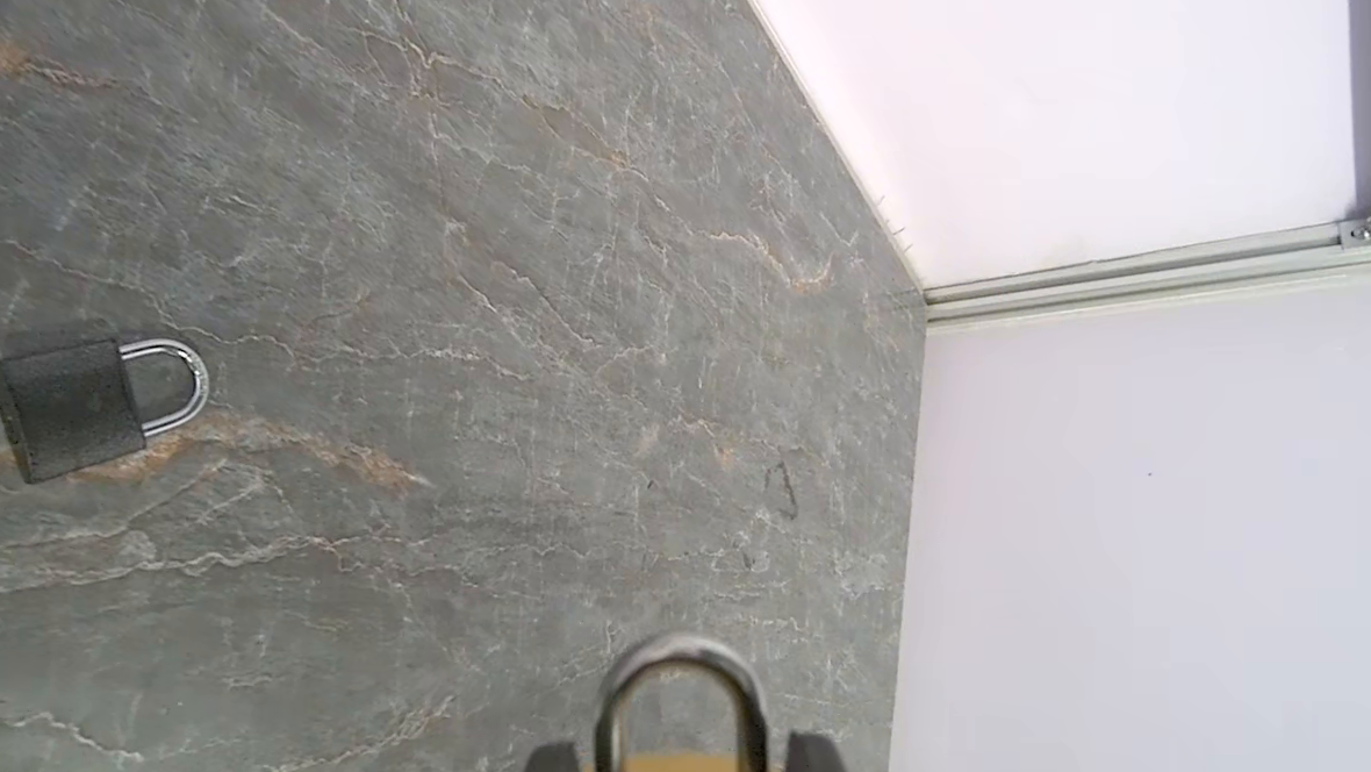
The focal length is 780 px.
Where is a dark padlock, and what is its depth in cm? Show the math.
Position in the image: (72, 416)
Endpoints: (90, 341), (121, 456)
Size in pixels = sqrt((121 - 90)^2 + (456 - 341)^2) = 119 px
Actual size: about 3.2 cm
Depth = focal length * actual size / size in pixels = 780 * 3.2 / 119 = 21.0 cm
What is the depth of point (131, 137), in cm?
24.4
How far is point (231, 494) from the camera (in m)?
0.257
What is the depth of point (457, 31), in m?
0.352
